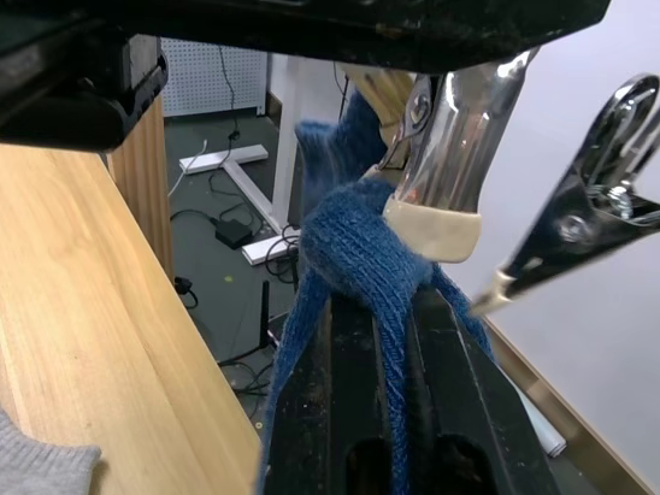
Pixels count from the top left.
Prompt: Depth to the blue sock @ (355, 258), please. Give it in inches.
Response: About 3.1 inches

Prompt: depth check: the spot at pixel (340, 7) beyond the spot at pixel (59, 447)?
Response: No

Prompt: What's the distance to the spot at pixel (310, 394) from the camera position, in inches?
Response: About 2.5 inches

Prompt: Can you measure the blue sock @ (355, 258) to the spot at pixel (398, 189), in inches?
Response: About 0.8 inches

